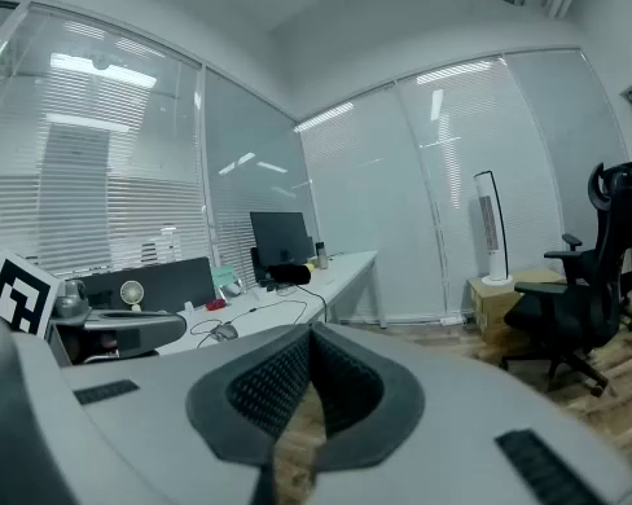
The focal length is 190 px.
Straight-line distance, the surface at (455, 289) to the surface at (451, 121) in feet? Round it. Write numbers in words.
Five feet.
What's the distance to the surface at (402, 253) from the camera position in feet? Round it. Write numbers in words.
Six feet.
Tell me the depth offset from the surface at (312, 408) to the surface at (451, 121). Answer in feet. Round it. Write numbers in words.
One foot.
Along the viewing direction, how far away is the surface at (455, 289) in feet? Round it. Write numbers in words.
Five feet.
Find the real distance, not the image one, between the surface at (312, 408) and the surface at (440, 62). Answer in feet. Round it. Write numbers in words.
Ten feet.
